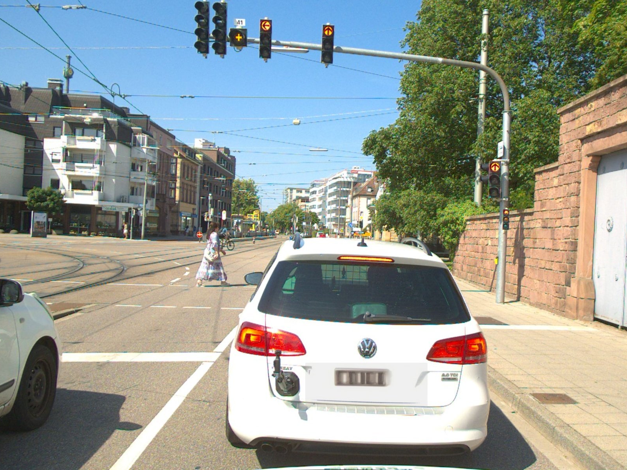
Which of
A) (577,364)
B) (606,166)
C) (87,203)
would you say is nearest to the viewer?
(577,364)

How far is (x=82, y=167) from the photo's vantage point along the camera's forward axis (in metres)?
69.2

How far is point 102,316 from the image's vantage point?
427 inches

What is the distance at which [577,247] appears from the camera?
11677 mm

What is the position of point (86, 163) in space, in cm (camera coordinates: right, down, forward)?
(-2507, -752, 7111)

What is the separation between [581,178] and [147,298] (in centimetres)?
902

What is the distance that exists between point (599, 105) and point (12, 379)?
10104mm

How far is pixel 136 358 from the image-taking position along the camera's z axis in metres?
7.43

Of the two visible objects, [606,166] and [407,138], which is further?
[407,138]

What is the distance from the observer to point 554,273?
42.1 ft

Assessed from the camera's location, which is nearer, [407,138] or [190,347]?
[190,347]

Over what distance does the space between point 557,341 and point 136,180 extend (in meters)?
72.2

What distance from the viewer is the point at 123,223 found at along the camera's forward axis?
242 feet

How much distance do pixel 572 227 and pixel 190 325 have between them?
23.9 feet

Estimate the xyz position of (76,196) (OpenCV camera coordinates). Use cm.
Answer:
(-2545, -395, 6914)

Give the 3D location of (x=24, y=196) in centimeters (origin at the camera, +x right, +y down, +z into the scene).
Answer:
(-3182, -401, 7126)

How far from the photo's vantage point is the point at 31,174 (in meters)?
71.2

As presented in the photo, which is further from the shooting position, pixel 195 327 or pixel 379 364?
pixel 195 327

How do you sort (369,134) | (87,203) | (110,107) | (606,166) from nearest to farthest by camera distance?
(606,166) → (369,134) → (87,203) → (110,107)

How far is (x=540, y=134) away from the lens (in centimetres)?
1913

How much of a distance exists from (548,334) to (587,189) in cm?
340

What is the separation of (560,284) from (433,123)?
11.7m

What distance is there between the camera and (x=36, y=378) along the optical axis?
15.7 ft
